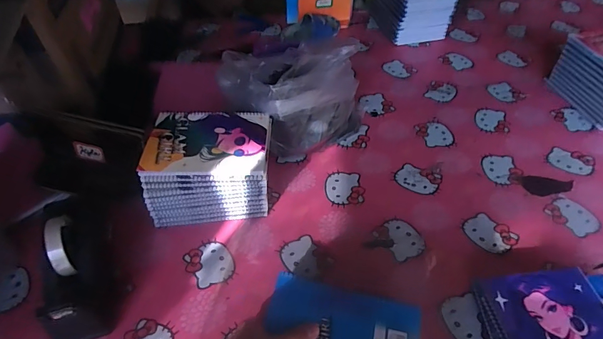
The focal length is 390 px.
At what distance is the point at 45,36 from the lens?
2.269 feet

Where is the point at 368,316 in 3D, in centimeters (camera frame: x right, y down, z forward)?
(8.8, 19.3, 50.9)

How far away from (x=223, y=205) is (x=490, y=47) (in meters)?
0.909

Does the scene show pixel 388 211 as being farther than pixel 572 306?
Yes

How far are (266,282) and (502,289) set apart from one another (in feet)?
1.126

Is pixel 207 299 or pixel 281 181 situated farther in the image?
pixel 281 181

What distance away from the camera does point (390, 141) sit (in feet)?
2.760

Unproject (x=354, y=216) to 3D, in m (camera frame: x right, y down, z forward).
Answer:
(0.097, 0.085, 0.704)

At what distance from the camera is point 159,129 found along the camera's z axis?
0.683 metres

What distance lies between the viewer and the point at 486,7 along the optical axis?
4.262ft

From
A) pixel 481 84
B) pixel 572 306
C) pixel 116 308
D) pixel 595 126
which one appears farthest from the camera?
pixel 481 84

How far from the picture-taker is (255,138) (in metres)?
0.666

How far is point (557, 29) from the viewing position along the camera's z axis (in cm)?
118.6

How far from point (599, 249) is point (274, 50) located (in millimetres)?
821

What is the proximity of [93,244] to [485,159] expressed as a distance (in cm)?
74.6

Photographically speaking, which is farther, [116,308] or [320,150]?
[320,150]

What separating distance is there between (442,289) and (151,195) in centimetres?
48.5

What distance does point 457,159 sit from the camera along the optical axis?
2.614 feet

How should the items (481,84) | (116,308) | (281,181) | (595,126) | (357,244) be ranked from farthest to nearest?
1. (481,84)
2. (595,126)
3. (281,181)
4. (357,244)
5. (116,308)

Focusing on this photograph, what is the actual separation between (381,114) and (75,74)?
26.16 inches

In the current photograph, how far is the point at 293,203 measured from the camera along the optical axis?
722mm

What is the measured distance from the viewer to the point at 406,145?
832mm

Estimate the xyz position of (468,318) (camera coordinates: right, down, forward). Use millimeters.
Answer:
(248, 220, 573)
